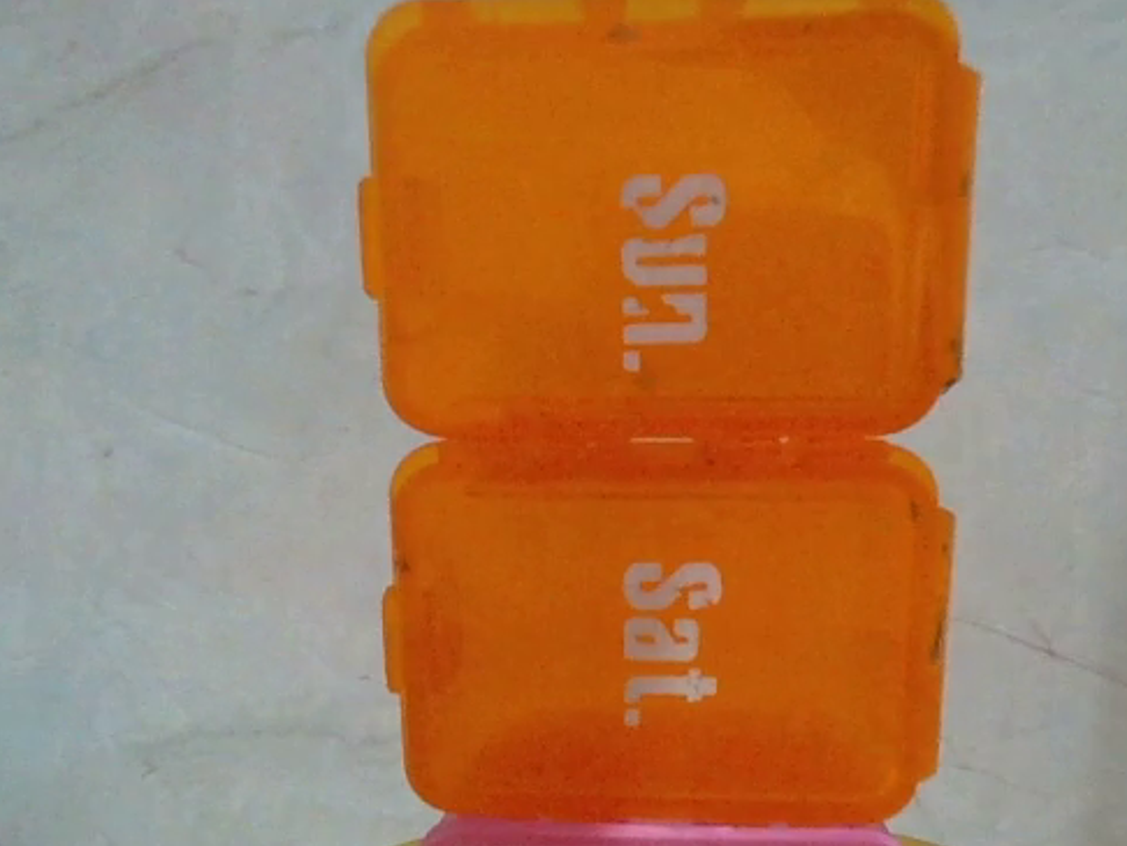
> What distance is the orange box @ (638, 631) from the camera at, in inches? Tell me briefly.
Looking through the camera, the orange box @ (638, 631) is about 2.5 in away.
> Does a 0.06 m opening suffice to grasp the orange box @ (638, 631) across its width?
Yes
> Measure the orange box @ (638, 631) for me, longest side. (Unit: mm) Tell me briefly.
In the real world, the longest dimension of the orange box @ (638, 631) is about 40 mm.
